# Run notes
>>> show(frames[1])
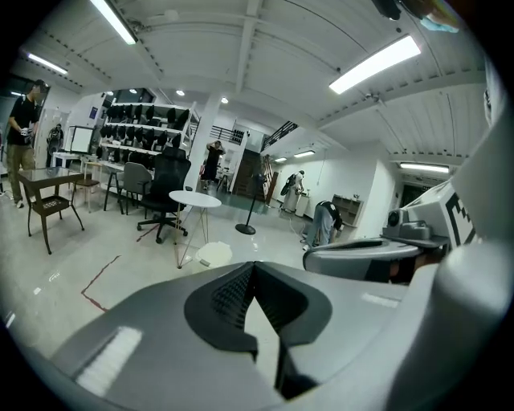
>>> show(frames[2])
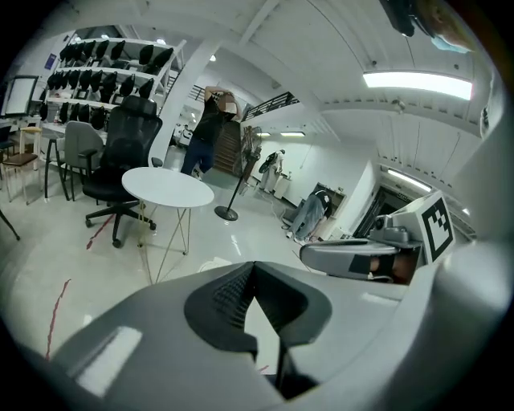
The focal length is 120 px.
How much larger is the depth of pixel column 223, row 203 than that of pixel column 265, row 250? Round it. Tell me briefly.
Close to 0.8 m.
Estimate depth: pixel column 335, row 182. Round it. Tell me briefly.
Roughly 2.8 m.
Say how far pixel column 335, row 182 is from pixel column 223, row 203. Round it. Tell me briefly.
That's roughly 2.8 m.
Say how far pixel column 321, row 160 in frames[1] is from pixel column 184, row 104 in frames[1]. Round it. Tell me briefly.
Around 7.5 m.
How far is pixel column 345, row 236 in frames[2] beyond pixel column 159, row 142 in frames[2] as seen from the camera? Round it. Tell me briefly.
About 1.3 m further away.
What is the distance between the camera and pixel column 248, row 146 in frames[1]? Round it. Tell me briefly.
Close to 6.4 m.
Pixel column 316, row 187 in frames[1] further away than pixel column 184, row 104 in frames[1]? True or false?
false
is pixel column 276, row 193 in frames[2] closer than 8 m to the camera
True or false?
true
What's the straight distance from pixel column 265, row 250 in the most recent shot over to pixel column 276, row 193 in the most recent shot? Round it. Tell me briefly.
About 2.8 m.
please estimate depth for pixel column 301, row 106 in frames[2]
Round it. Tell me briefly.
Approximately 2.6 m.
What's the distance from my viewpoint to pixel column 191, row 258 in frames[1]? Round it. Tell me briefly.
Looks like 1.2 m.
